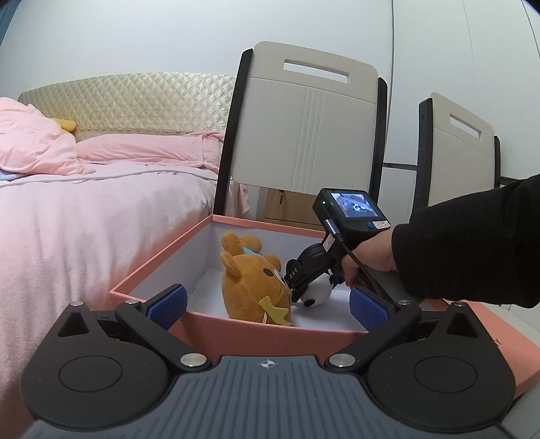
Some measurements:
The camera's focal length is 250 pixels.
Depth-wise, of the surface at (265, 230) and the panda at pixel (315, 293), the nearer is the panda at pixel (315, 293).
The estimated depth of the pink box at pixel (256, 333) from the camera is 147 millimetres.
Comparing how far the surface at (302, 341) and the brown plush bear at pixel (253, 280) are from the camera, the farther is the brown plush bear at pixel (253, 280).
